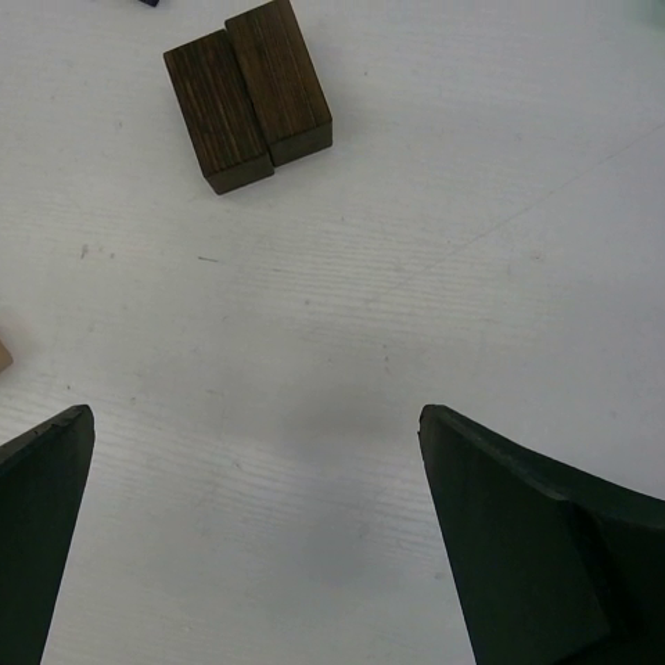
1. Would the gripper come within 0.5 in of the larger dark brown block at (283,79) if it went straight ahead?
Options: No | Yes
No
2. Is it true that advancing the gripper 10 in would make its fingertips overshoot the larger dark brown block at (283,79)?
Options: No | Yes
Yes
